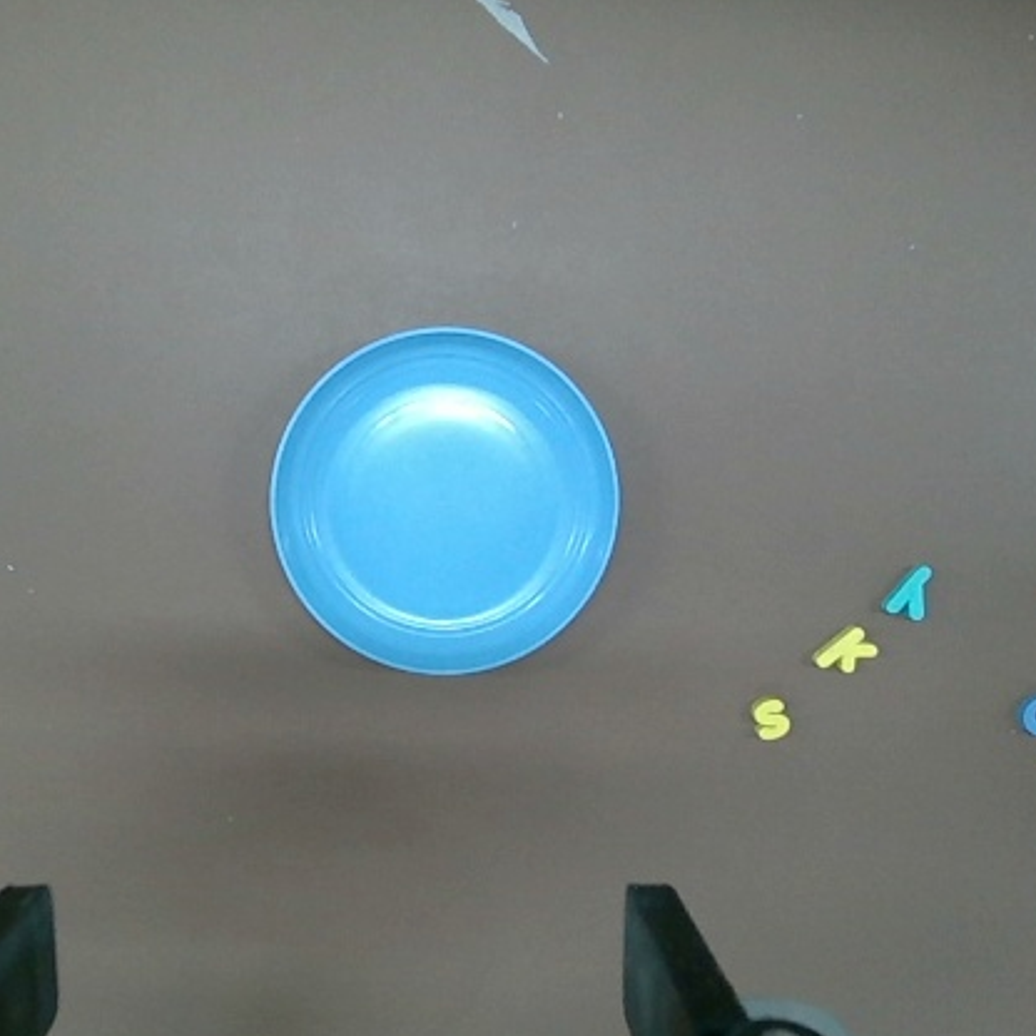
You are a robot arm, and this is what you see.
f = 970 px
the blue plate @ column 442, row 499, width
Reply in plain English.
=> Probably around 197 mm.
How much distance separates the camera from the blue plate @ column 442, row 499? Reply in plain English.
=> The blue plate @ column 442, row 499 sits about 565 mm away.
